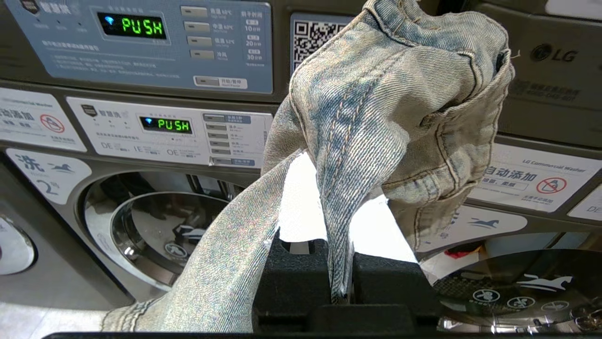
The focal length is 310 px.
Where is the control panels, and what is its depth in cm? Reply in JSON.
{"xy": [142, 47], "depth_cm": 33.9}
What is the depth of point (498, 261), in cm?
56.5
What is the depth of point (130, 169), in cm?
49.8
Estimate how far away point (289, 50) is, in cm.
33.7
